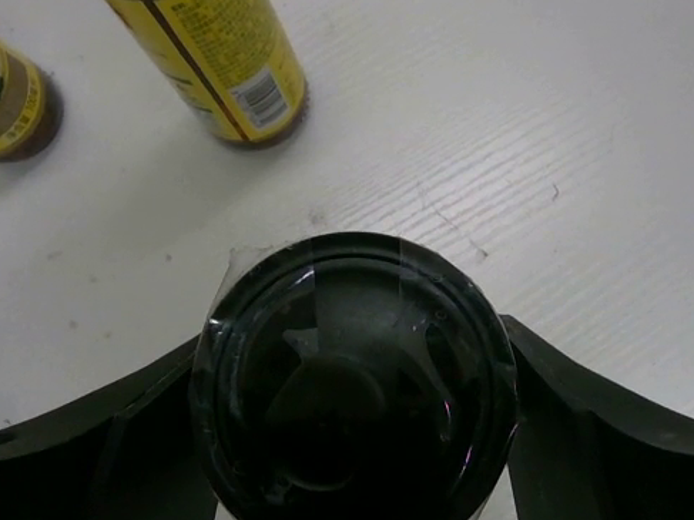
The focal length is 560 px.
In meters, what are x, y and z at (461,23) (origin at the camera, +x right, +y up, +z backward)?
(0.048, 0.099, -0.230)

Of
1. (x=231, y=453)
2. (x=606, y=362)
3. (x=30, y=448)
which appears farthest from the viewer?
(x=606, y=362)

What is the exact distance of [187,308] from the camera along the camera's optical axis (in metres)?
0.225

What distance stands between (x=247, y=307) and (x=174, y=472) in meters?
0.032

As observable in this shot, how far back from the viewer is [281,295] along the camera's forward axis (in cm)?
10.0

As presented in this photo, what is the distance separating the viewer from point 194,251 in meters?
0.228

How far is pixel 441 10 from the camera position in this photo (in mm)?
232

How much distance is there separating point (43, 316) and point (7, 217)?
4.5cm

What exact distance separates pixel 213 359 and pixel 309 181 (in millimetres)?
137

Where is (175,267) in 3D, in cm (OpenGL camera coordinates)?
(-6.8, -0.3, -22.7)

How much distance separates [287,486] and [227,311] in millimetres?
31

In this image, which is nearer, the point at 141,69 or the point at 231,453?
the point at 231,453

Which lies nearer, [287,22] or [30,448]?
[30,448]

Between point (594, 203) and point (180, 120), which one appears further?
point (180, 120)

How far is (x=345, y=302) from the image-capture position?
0.098 meters

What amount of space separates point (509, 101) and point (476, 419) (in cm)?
16.3

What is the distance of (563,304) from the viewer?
0.209m

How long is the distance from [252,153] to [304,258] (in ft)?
0.459

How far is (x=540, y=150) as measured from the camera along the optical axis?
219 millimetres

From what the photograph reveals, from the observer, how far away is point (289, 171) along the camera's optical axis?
0.750 feet

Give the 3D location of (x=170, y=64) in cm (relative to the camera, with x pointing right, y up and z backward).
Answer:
(-5.0, 5.6, -16.2)

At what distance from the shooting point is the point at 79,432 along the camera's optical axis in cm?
7.9

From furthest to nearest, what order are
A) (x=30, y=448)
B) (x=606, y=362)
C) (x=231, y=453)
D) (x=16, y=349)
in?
(x=16, y=349) → (x=606, y=362) → (x=231, y=453) → (x=30, y=448)
